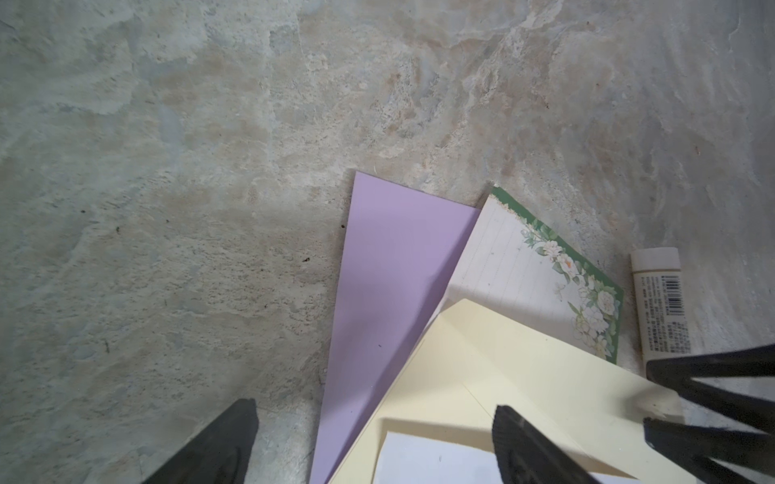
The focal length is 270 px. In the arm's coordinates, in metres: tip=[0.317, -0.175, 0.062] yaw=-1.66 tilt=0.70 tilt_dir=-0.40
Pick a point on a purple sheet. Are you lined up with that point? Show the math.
Purple sheet: at (410, 229)
Spot straight below the gripper: (345, 378)
Offset right in the image ≈ 0.038 m
Offset up in the image ≈ 0.080 m
Image right, in the arm's axes = (cos(yaw), sin(yaw)) = (cos(-1.66), sin(-1.66)) = (-0.089, -0.996)
Image up, in the arm's axes = (-sin(yaw), cos(yaw)) = (0.996, -0.089)
Move = offset right · image right + offset up · image up = 0.038 · (-0.089, -0.996) + 0.080 · (0.996, -0.089) = (0.076, -0.045) m
New position = tip + move = (0.317, -0.175) + (0.076, -0.045) = (0.393, -0.220) m
Length of the move = √(0.076² + (-0.045)²) = 0.088 m
Lined up (within 0.02 m)? 0.088 ≥ 0.02, so no
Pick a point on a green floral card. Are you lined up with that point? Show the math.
Green floral card: at (520, 271)
Spot straight below the gripper: (345, 378)
Offset right in the image ≈ 0.110 m
Offset up in the image ≈ 0.056 m
Image right, in the arm's axes = (cos(yaw), sin(yaw)) = (cos(-1.66), sin(-1.66)) = (-0.089, -0.996)
Image up, in the arm's axes = (-sin(yaw), cos(yaw)) = (0.996, -0.089)
Move = offset right · image right + offset up · image up = 0.110 · (-0.089, -0.996) + 0.056 · (0.996, -0.089) = (0.046, -0.115) m
New position = tip + move = (0.317, -0.175) + (0.046, -0.115) = (0.363, -0.290) m
Length of the move = √(0.046² + (-0.115)²) = 0.124 m
Lined up (within 0.02 m)? 0.124 ≥ 0.02, so no
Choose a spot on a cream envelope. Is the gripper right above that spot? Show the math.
Cream envelope: at (480, 364)
Spot straight below the gripper: (345, 378)
Offset right in the image ≈ 0.079 m
Offset up in the image ≈ 0.004 m
Image right, in the arm's axes = (cos(yaw), sin(yaw)) = (cos(-1.66), sin(-1.66)) = (-0.089, -0.996)
Image up, in the arm's axes = (-sin(yaw), cos(yaw)) = (0.996, -0.089)
Move = offset right · image right + offset up · image up = 0.079 · (-0.089, -0.996) + 0.004 · (0.996, -0.089) = (-0.003, -0.079) m
New position = tip + move = (0.317, -0.175) + (-0.003, -0.079) = (0.314, -0.254) m
Length of the move = √((-0.003)² + (-0.079)²) = 0.079 m
Lined up (within 0.02 m)? 0.079 ≥ 0.02, so no
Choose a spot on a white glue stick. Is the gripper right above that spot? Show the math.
White glue stick: at (663, 325)
Spot straight below the gripper: (345, 378)
Offset right in the image ≈ 0.218 m
Offset up in the image ≈ 0.023 m
Image right, in the arm's axes = (cos(yaw), sin(yaw)) = (cos(-1.66), sin(-1.66)) = (-0.089, -0.996)
Image up, in the arm's axes = (-sin(yaw), cos(yaw)) = (0.996, -0.089)
Move = offset right · image right + offset up · image up = 0.218 · (-0.089, -0.996) + 0.023 · (0.996, -0.089) = (0.004, -0.219) m
New position = tip + move = (0.317, -0.175) + (0.004, -0.219) = (0.321, -0.394) m
Length of the move = √(0.004² + (-0.219)²) = 0.219 m
Lined up (within 0.02 m)? 0.219 ≥ 0.02, so no
